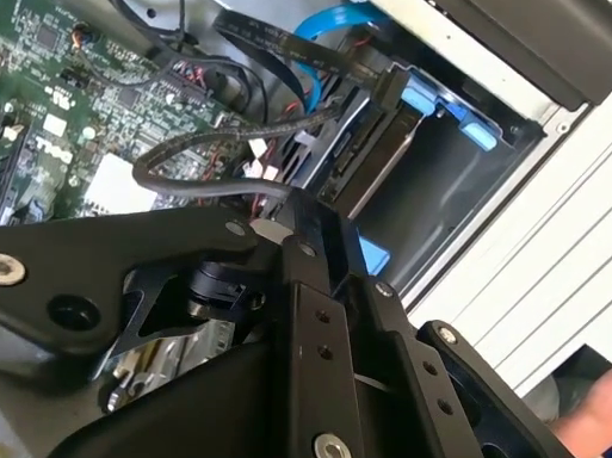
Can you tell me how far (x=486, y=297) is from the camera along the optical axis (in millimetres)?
432

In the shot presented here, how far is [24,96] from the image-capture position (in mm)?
324

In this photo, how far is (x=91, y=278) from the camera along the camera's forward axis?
0.076m

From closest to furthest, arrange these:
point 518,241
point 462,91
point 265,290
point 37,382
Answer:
point 37,382
point 265,290
point 462,91
point 518,241

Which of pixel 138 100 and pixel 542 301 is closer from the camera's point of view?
pixel 138 100

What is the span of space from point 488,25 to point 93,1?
257mm

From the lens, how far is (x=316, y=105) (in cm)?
24.5

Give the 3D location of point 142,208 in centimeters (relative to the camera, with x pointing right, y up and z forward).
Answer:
(-12.4, 1.6, 35.8)

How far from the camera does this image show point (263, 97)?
334 mm

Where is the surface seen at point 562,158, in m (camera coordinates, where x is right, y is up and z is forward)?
(0.202, 0.056, 0.374)

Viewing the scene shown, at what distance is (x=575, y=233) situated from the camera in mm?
403

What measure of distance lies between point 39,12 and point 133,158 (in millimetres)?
107

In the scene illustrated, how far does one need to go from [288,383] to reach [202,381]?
0.046 feet

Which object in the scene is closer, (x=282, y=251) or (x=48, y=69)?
(x=282, y=251)

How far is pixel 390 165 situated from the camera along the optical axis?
220 mm

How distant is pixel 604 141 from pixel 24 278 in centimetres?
41.1

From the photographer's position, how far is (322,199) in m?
0.223

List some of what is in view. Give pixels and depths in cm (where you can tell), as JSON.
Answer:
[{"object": "black braided wire", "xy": [208, 141]}, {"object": "blue wire", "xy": [338, 17]}, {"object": "disk", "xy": [379, 160], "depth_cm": 21.8}]
